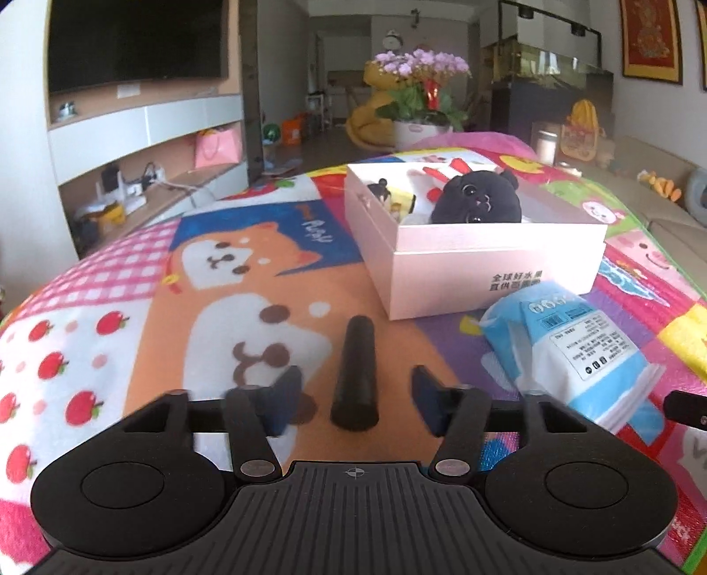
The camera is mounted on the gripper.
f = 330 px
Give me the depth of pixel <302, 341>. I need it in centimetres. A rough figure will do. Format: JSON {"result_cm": 21}
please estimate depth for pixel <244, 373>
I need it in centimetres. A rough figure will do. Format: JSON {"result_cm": 18}
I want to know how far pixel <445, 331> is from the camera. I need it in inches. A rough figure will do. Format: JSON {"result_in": 8}
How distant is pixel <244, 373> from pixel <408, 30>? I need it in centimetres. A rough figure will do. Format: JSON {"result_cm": 577}
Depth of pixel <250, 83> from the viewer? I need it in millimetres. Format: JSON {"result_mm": 2107}
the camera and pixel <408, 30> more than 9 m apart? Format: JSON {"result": false}
